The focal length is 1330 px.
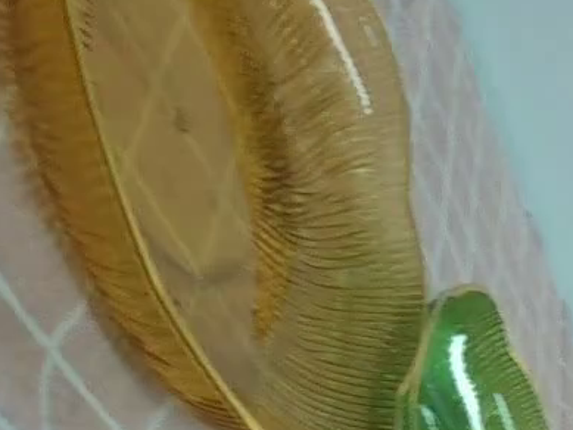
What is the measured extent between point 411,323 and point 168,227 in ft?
0.409

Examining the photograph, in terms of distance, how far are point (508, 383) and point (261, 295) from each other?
0.207 meters

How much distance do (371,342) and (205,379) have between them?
0.459ft

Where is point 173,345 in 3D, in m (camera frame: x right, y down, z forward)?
(-0.029, 0.034, 0.347)

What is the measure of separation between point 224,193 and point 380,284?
0.080 metres

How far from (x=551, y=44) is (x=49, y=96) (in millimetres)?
557

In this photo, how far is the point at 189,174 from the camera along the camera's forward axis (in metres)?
0.432

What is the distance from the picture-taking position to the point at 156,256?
0.398 m

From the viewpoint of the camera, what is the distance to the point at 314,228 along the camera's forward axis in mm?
494

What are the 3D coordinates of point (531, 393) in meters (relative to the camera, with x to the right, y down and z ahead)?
(0.120, 0.088, 0.644)

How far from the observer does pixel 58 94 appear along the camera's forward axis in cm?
33.9

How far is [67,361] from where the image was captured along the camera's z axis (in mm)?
344

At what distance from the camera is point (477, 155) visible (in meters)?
0.807

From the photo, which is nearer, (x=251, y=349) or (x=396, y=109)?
(x=251, y=349)

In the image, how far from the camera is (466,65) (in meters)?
0.825

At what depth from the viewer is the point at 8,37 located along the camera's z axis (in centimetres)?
35.2

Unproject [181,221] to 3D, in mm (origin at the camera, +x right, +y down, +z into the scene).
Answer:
(-32, 2, 418)

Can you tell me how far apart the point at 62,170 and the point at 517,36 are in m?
0.551

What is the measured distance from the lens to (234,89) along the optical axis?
0.476 meters
